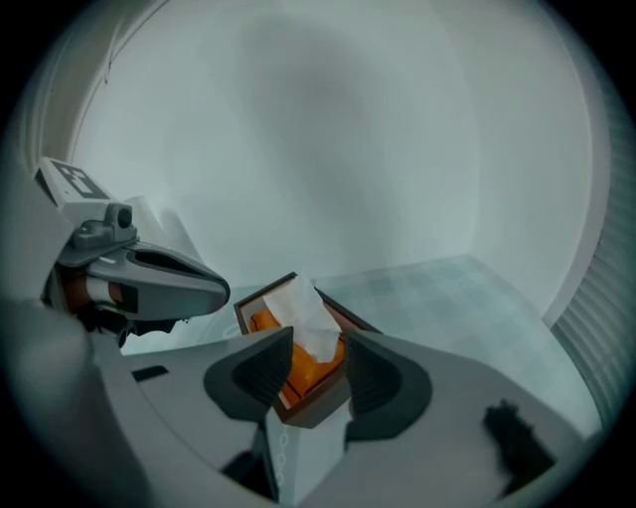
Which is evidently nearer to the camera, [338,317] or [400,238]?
[338,317]

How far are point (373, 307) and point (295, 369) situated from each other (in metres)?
0.202

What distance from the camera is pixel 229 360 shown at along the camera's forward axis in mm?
47

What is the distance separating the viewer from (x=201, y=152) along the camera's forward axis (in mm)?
274

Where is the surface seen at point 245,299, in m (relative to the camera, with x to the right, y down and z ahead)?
(-0.127, 0.081, 0.240)

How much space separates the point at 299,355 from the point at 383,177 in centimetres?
34.2

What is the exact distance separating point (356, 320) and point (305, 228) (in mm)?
240

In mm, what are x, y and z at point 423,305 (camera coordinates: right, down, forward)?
(204, 102, 249)

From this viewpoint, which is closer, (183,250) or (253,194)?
(253,194)

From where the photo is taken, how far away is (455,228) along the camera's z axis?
30.8 cm

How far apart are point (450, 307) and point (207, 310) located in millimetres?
362

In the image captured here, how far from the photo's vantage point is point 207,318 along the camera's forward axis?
13.53 inches

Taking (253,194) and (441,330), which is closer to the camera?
(441,330)

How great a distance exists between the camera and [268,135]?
0.260m

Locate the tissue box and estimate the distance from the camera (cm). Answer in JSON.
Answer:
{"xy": [297, 382], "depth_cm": 11.9}

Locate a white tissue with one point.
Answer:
(306, 316)

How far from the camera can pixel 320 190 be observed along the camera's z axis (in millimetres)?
308

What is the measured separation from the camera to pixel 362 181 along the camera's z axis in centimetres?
29.1

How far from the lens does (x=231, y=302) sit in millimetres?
389
